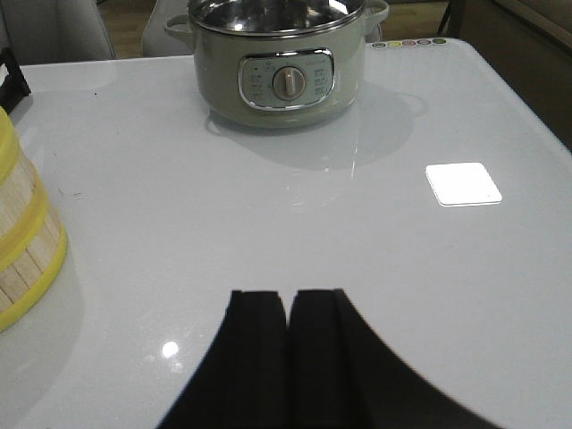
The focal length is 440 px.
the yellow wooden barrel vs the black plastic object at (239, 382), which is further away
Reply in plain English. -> That would be the yellow wooden barrel.
